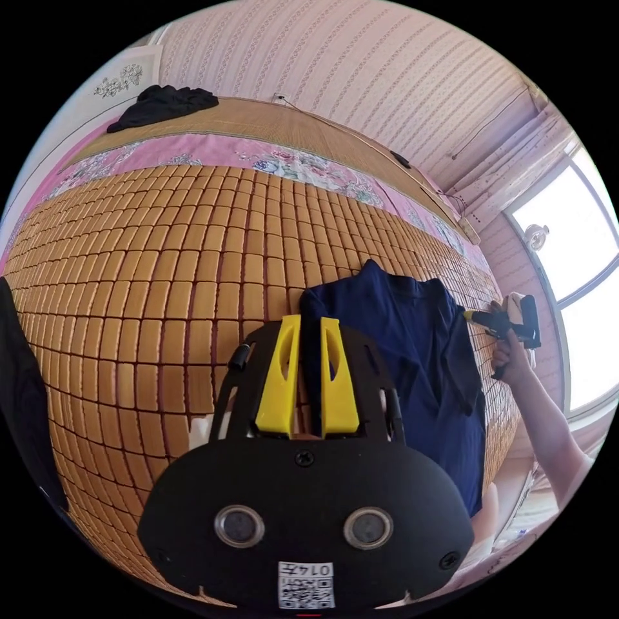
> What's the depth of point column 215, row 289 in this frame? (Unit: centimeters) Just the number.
16.9
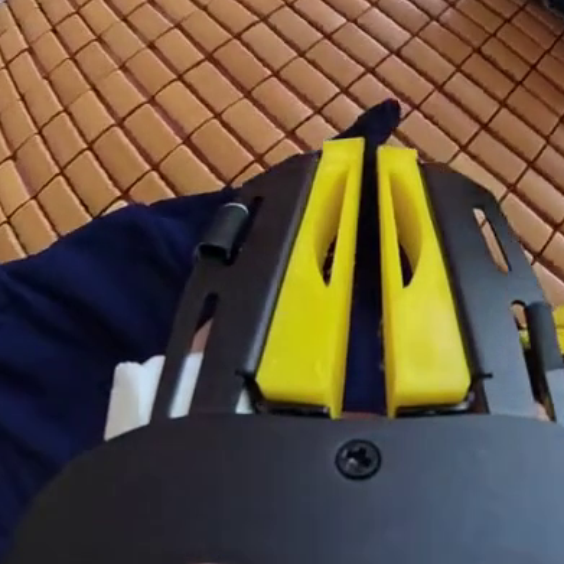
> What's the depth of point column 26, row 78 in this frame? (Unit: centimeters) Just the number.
26.5
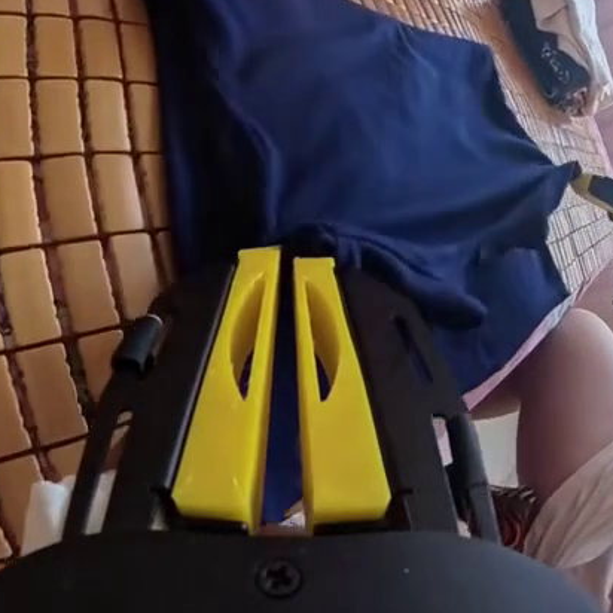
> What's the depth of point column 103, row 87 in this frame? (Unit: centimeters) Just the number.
18.3
